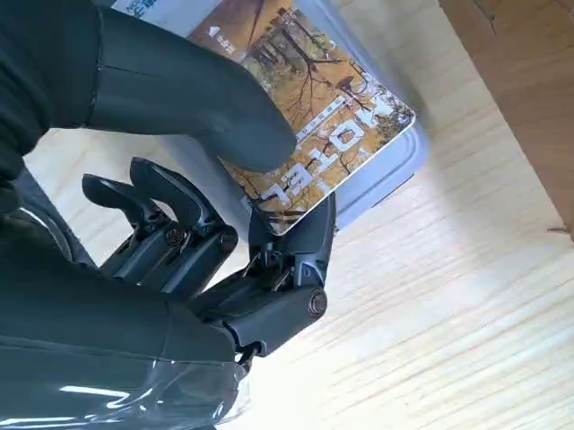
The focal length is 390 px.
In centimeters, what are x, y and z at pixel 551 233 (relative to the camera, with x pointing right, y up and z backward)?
(13.2, -0.9, -19.1)

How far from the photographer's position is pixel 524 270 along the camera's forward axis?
0.639 feet

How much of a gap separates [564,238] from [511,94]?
0.268 feet

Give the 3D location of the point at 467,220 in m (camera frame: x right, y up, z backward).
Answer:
(0.089, -0.003, -0.191)

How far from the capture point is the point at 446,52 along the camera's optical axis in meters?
0.178

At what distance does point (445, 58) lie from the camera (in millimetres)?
179

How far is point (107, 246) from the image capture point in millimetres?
206

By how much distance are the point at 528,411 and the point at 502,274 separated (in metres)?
0.081

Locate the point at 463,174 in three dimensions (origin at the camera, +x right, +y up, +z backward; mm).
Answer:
(85, 20, -187)

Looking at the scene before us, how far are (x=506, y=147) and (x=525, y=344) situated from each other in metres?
0.105

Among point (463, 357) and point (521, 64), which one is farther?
point (463, 357)

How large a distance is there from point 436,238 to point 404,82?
0.255 ft

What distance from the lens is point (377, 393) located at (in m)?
0.216

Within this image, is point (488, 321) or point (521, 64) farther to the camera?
point (488, 321)

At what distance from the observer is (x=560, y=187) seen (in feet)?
0.563

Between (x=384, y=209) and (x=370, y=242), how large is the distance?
0.018m

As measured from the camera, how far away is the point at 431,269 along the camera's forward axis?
19.8 cm

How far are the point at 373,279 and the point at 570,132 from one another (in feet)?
0.348

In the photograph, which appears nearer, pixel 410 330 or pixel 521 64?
pixel 521 64

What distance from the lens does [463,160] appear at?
18.6 cm

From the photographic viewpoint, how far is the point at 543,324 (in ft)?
0.656
